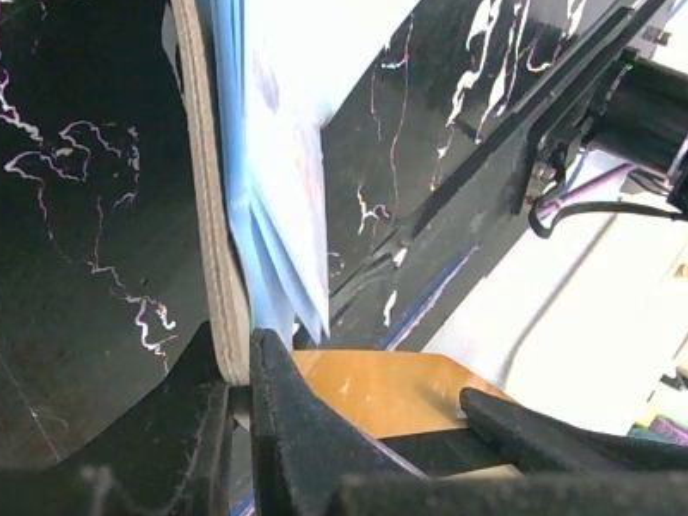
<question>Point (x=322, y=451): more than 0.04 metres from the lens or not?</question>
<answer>Yep</answer>
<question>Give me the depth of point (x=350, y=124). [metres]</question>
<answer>0.244 metres</answer>
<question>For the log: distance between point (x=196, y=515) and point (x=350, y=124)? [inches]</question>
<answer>7.6 inches</answer>
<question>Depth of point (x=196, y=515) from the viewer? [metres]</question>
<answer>0.063 metres</answer>
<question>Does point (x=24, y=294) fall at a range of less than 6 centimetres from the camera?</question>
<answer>Nope</answer>
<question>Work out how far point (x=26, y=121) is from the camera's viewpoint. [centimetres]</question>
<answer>13.2 centimetres</answer>
